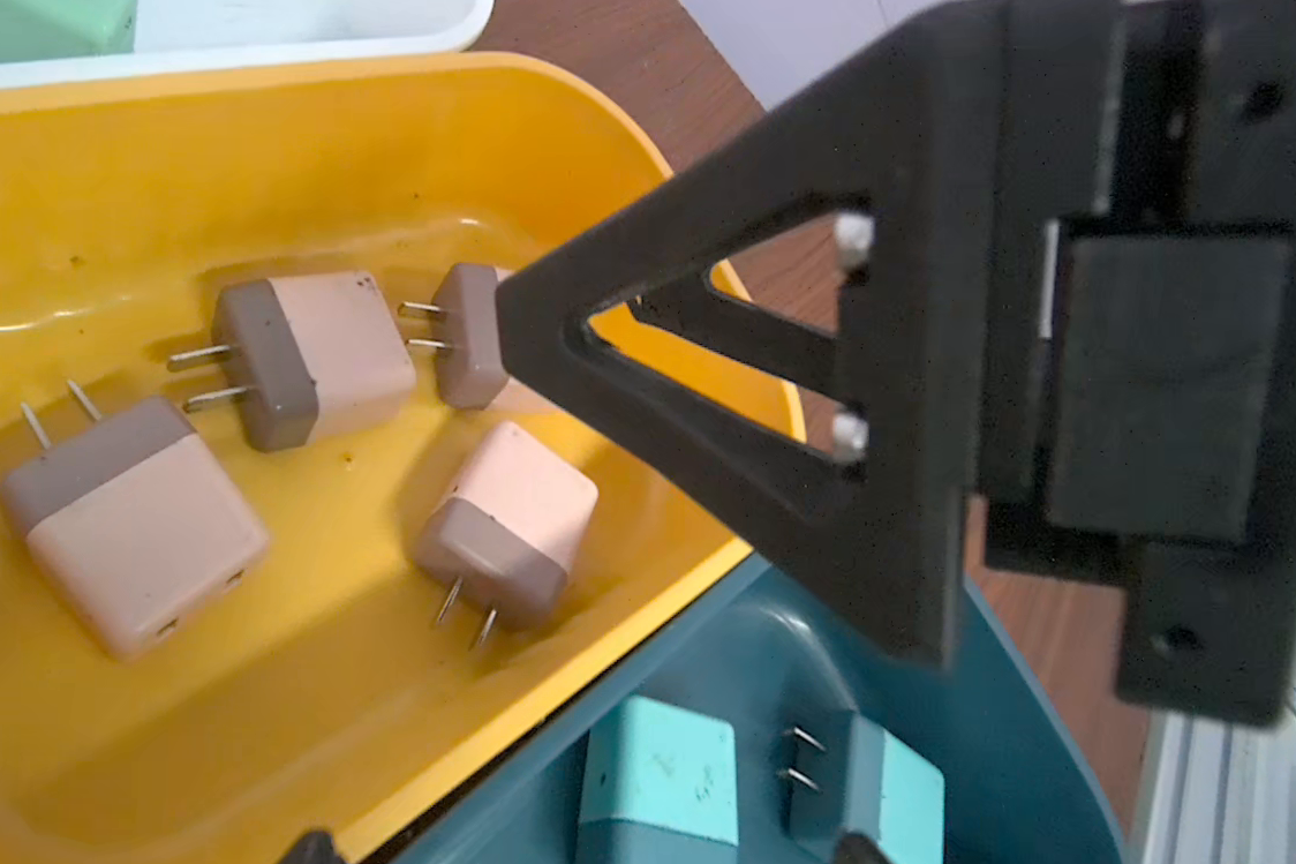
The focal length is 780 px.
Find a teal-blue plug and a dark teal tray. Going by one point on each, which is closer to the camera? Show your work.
Teal-blue plug: pixel (657, 793), depth ~ 21.1 cm
Dark teal tray: pixel (1061, 804), depth ~ 24.9 cm
Comparison: 21.1 < 24.9
Answer: teal-blue plug
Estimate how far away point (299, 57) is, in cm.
19.9
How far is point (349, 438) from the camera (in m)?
0.236
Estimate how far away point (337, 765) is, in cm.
19.8
